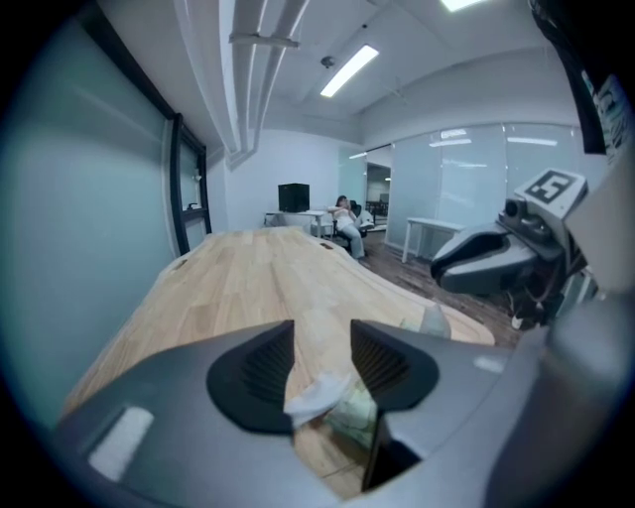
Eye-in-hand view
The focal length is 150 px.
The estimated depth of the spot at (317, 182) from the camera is 343.1 centimeters.
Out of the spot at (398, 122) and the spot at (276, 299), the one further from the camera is the spot at (398, 122).
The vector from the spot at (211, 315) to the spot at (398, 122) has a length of 422.6 centimeters.
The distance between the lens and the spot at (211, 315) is 26.9 centimeters.
